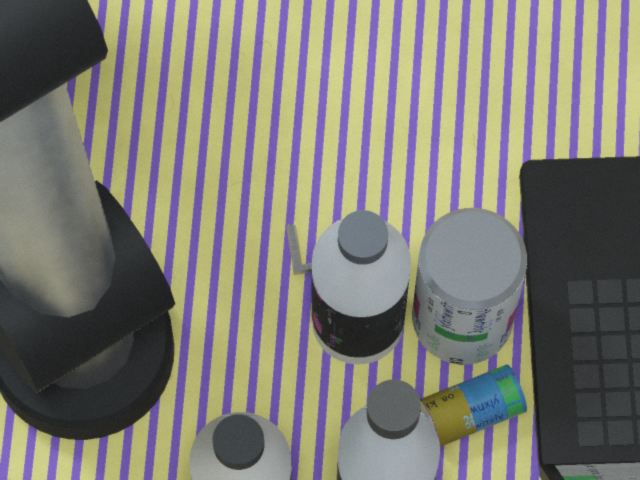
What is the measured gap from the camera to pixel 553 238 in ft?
5.862

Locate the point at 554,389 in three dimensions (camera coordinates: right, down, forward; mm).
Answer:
(150, 96, 1752)

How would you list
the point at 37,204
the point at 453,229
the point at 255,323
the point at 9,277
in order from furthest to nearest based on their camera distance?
the point at 255,323
the point at 453,229
the point at 9,277
the point at 37,204

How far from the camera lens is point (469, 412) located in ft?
5.664

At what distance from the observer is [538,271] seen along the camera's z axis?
5.836 ft

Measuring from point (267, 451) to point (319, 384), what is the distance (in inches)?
6.37

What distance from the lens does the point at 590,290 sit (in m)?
1.774

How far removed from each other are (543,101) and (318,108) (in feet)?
0.495

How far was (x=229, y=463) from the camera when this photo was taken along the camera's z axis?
1.584m

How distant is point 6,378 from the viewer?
172.8 centimetres

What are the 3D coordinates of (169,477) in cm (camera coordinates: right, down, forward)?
(-9.6, 15.1, 174.3)

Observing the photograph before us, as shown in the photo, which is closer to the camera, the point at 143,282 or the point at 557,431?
the point at 143,282

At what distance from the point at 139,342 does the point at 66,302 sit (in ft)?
0.522

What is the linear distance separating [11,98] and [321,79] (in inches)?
20.33

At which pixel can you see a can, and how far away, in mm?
[468,285], 1659 mm

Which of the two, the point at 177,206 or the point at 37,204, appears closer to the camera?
the point at 37,204

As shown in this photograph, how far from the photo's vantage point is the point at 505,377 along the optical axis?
5.687ft

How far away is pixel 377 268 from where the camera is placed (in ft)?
5.387
